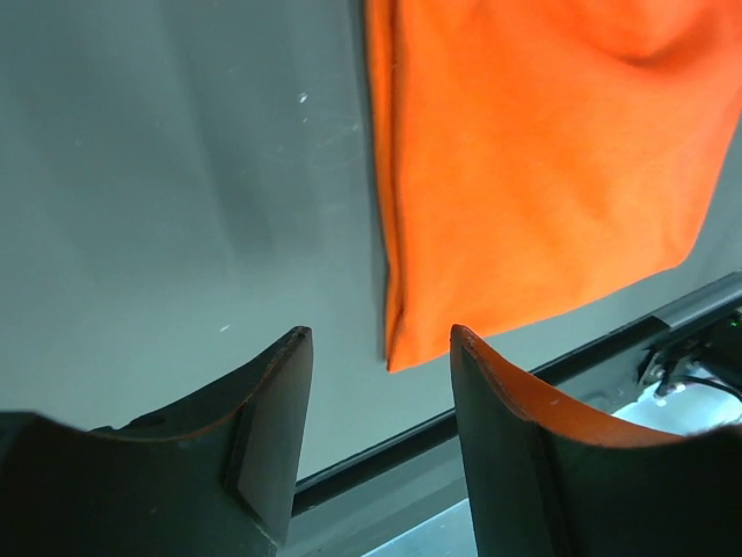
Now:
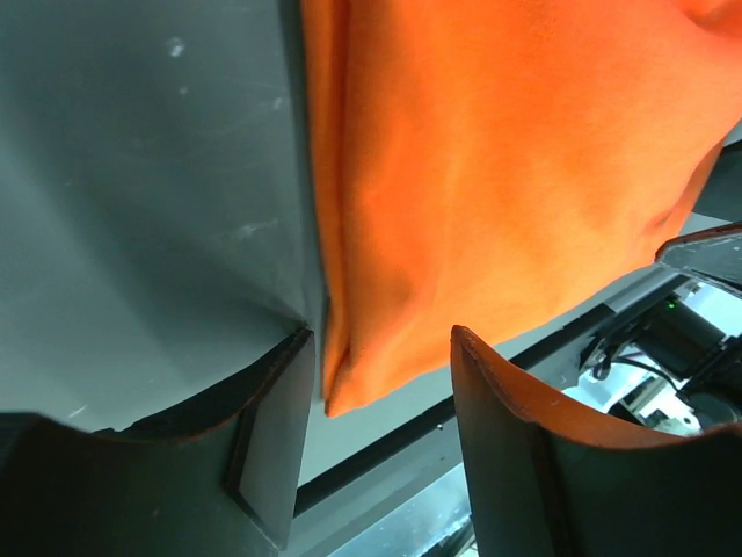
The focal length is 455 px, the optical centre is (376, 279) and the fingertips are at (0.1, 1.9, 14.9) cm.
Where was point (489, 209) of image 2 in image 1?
[499, 200]
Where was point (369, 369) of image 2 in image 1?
[419, 330]
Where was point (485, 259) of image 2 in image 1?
[502, 241]
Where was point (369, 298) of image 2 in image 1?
[413, 260]
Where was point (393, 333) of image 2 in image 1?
[436, 299]
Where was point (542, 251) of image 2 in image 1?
[554, 237]
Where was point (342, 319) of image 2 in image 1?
[396, 278]
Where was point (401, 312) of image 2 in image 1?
[441, 281]
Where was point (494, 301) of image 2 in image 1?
[520, 281]
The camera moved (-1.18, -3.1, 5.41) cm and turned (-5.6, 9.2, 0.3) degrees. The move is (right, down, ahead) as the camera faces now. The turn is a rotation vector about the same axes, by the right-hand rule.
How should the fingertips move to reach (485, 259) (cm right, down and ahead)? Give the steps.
In image 1: (502, 241)
Lens distortion: small
Corrected for the turn = (502, 241) rotated by (5.6, -9.2, -0.3) degrees = (427, 197)
Disparity in y = 197 - 259 = -62 px
Pixels from centre = 197 - 279 = -82 px
Depth = (focal length * move down - pixels from centre * move ahead) / disparity = (455 * (-3.1) - (-82) * 5.41) / (-62) = (-1410.5 - (-443.62)) / (-62) = -966.88 / (-62) = 15.6 cm
Right of the camera = (x - centre x) * depth / focal length = (485 - 376) * 15.6 / 455 = 3.7 cm
Down from the camera = (y - centre y) * depth / focal length = (259 - 279) * 15.6 / 455 = -0.7 cm
From the fingertips = (right, down, depth) - fingertips = (3.7, -0.7, 15.6) - (0.1, 1.9, 14.9) = (3.6, -2.6, 0.7) cm
Is that point where the fingertips would close? no
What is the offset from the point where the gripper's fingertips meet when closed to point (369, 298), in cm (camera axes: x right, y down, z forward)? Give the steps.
In image 1: (413, 260)
Lens distortion: small
Corrected for the turn = (413, 260) rotated by (5.6, -9.2, -0.3) degrees = (340, 215)
Disparity in y = 215 - 298 = -83 px
Pixels from centre = 215 - 279 = -64 px
Depth = (focal length * move down - pixels from centre * move ahead) / disparity = (455 * (-3.1) - (-64) * 5.41) / (-83) = (-1410.5 - (-346.24)) / (-83) = -1064.26 / (-83) = 12.8 cm
Right of the camera = (x - centre x) * depth / focal length = (369 - 376) * 12.8 / 455 = -0.2 cm
Down from the camera = (y - centre y) * depth / focal length = (298 - 279) * 12.8 / 455 = 0.5 cm
From the fingertips = (right, down, depth) - fingertips = (-0.2, 0.5, 12.8) - (0.1, 1.9, 14.9) = (-0.3, -1.4, -2.1) cm
Is that point where the fingertips would close? no
